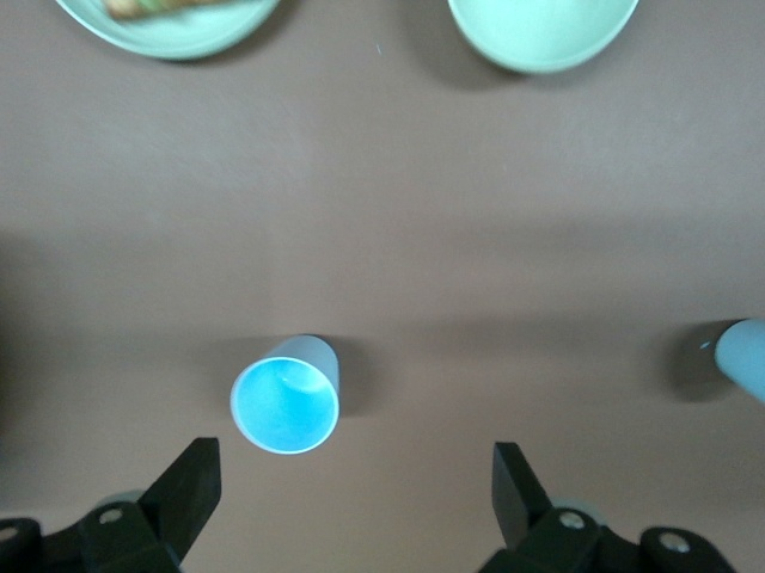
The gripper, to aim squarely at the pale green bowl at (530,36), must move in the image up.
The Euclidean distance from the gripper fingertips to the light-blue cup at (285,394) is 10.1 in.
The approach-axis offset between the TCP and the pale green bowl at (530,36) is 7.8 in.
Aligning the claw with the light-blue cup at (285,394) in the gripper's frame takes 3.1 in left and 1.9 in down.
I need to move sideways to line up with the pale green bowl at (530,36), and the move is 4.6 in right.
